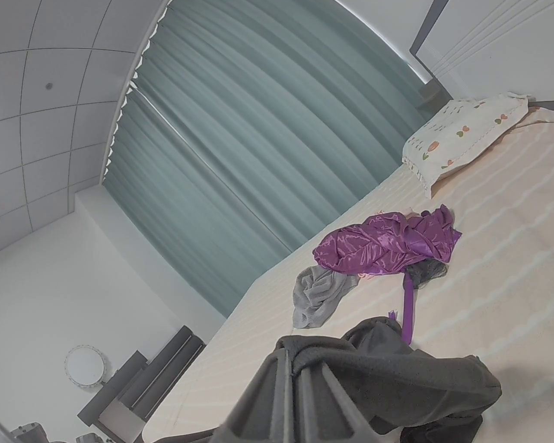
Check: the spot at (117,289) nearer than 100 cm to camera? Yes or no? No.
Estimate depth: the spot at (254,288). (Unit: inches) Estimated at 65.9 in.
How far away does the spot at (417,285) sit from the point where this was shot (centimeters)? Depth: 36.7 cm.
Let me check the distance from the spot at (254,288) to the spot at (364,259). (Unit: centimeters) Approximately 126.2 cm.
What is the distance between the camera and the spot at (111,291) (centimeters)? The camera is 248.0 cm from the spot at (111,291).
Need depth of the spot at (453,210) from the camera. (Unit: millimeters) Depth: 453 mm.
